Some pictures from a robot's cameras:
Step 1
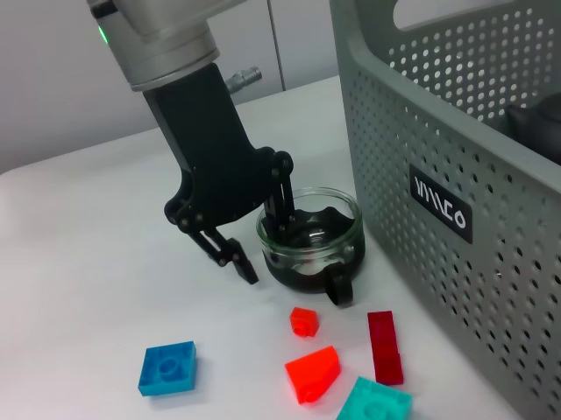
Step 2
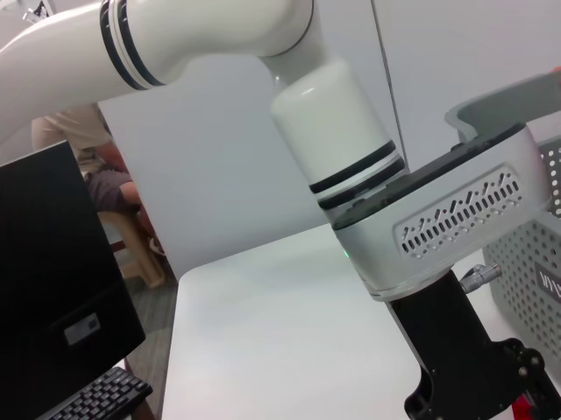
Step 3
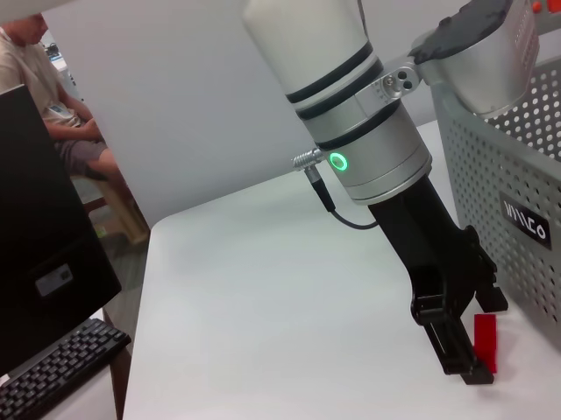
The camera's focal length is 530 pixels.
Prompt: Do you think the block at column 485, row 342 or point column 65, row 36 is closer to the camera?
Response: The block at column 485, row 342.

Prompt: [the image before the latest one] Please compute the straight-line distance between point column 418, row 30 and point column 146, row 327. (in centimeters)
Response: 183.2 cm.

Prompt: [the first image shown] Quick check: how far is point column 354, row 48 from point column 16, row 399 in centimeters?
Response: 30.7 cm.

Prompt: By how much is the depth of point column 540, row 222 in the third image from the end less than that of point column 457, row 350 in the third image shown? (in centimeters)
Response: 14.3 cm.

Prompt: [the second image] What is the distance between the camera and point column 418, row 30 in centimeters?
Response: 72.3 cm.

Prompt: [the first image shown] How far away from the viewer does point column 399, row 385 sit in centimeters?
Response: 30.7 cm.

